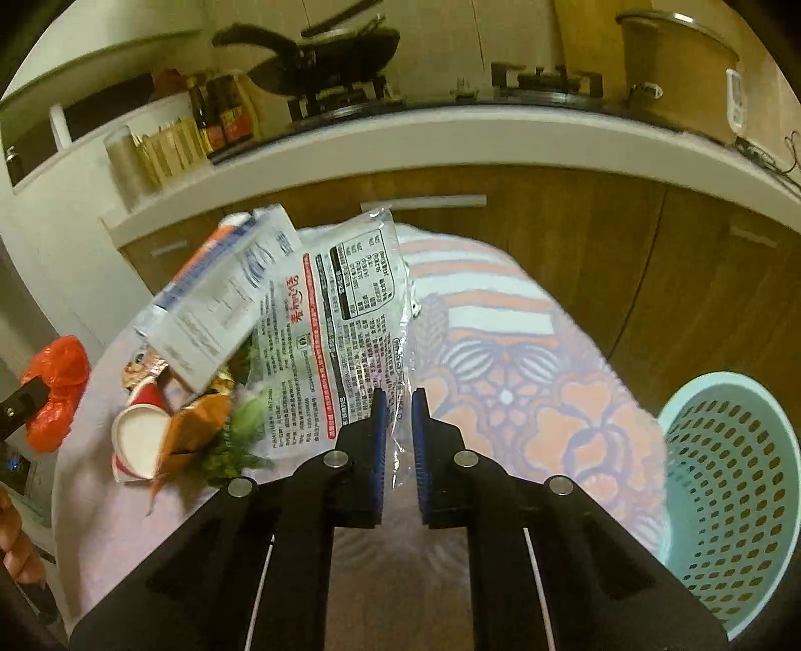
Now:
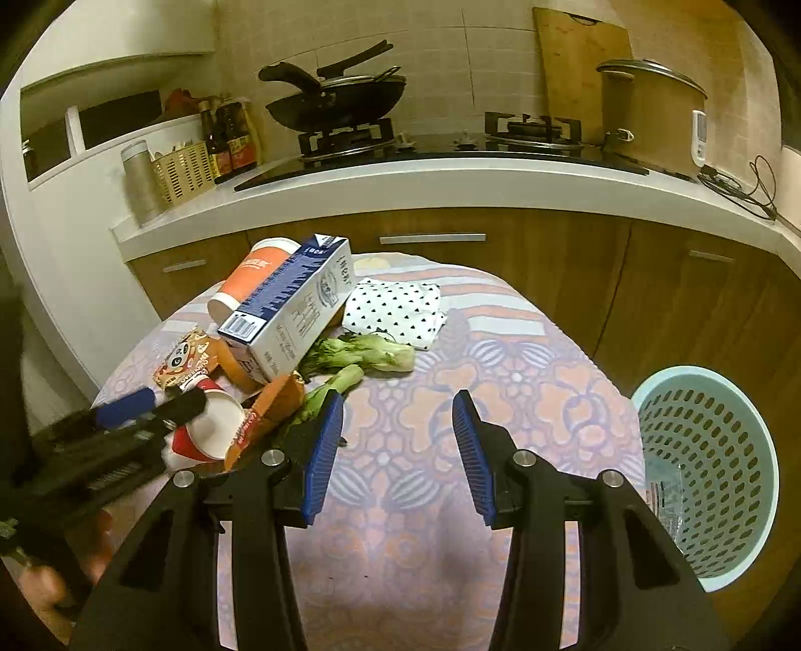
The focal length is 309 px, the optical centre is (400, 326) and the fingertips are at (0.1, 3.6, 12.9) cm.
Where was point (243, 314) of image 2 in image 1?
[153, 305]
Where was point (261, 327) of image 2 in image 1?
[162, 320]
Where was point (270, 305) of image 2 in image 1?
[178, 294]
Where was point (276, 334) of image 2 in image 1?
[184, 328]
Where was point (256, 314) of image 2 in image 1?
[162, 305]
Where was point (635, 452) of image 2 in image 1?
[654, 513]
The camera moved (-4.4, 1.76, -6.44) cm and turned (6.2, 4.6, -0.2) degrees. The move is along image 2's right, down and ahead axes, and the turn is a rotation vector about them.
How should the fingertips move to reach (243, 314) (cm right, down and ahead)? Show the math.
Same point in image 1: (153, 305)
Lens distortion: too large to triangulate
Estimated depth: about 19.7 cm
Right of the camera: about -11.1 cm
Down from the camera: about -0.9 cm
From the fingertips = (right, down, depth) - fingertips = (-11.1, -0.9, 19.7) - (0.1, 3.6, 12.9) = (-11.2, -4.5, 6.8) cm
If I closed now, would that point be between the fingertips? no
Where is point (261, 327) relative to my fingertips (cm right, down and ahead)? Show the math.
Same point in image 1: (162, 320)
Lens distortion: too large to triangulate
Estimated depth: about 18.7 cm
Right of the camera: about -9.0 cm
Down from the camera: about 0.1 cm
From the fingertips = (right, down, depth) - fingertips = (-9.0, 0.1, 18.7) - (0.1, 3.6, 12.9) = (-9.1, -3.5, 5.8) cm
If I closed now, would that point be between the fingertips? no
